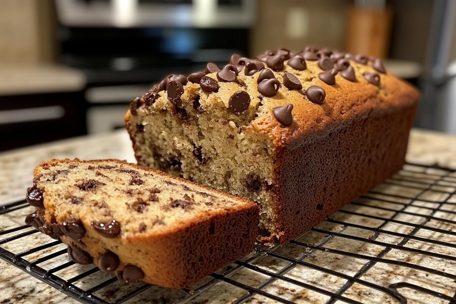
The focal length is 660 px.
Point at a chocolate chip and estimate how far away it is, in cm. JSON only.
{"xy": [107, 228], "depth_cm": 31.4}
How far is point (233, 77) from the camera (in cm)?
38.5
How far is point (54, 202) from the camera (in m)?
0.341
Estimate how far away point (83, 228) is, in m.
0.325
